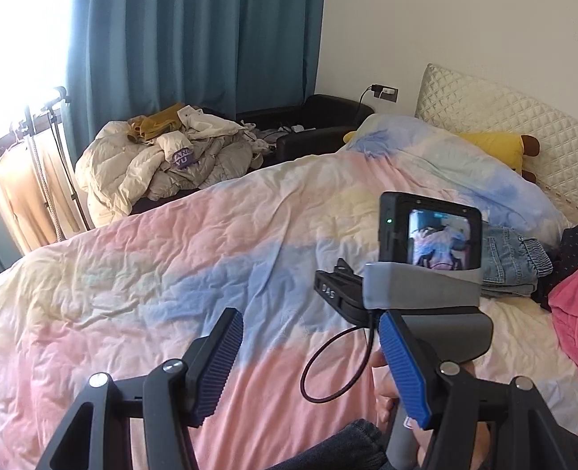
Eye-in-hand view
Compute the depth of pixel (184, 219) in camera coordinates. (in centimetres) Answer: Its depth is about 66.3 cm.
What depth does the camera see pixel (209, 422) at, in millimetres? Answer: 299 mm or so.
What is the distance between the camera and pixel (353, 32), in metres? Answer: Roughly 1.394 m from the viewpoint.
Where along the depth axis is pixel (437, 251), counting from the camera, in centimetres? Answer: It's about 17.2 cm away.
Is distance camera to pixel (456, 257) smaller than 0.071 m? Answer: No.
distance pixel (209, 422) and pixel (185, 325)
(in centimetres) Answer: Roughly 18.0 cm.
